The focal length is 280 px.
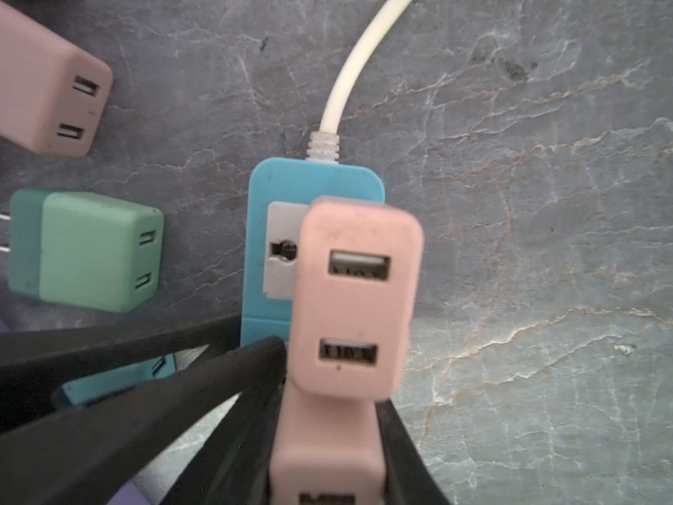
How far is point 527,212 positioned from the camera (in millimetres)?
136

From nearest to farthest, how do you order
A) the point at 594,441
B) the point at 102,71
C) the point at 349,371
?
the point at 349,371
the point at 102,71
the point at 594,441

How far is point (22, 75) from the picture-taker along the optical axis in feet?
0.303

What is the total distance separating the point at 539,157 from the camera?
0.431 ft

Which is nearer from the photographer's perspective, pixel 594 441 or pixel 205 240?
pixel 205 240

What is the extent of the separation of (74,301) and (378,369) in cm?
12.1

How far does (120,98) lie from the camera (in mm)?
118

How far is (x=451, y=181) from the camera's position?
5.18 inches

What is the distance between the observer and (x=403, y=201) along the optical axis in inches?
5.20

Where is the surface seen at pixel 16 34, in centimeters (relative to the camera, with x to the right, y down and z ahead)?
(-11.0, -6.9, 9.0)

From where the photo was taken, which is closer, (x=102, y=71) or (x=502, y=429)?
(x=102, y=71)

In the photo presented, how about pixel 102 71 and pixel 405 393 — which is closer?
pixel 102 71

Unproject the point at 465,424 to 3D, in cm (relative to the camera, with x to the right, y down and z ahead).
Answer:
(6.7, 8.4, 15.5)

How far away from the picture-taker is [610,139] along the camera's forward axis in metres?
0.132

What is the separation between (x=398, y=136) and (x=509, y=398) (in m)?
0.137

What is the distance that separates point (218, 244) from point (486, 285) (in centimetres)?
13.0

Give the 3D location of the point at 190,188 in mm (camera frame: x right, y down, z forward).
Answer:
(-67, -28, 127)

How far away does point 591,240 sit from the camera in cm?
14.0

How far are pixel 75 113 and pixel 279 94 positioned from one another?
0.081 metres

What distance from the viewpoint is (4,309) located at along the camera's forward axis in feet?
0.437

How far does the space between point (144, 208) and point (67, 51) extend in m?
0.055

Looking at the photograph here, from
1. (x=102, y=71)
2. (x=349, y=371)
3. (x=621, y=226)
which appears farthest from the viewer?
(x=621, y=226)

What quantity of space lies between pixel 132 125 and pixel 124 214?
4.3 cm
